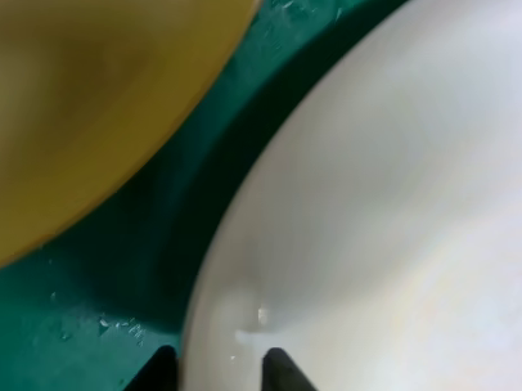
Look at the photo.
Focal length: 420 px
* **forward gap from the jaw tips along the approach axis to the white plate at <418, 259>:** 2.4 cm.
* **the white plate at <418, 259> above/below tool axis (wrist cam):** Up: 1.4 cm.
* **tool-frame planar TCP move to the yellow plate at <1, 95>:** Left: 4.4 cm, up: 5.8 cm.
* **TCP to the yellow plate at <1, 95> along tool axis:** 1.5 cm.
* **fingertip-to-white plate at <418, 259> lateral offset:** Right: 5.3 cm.
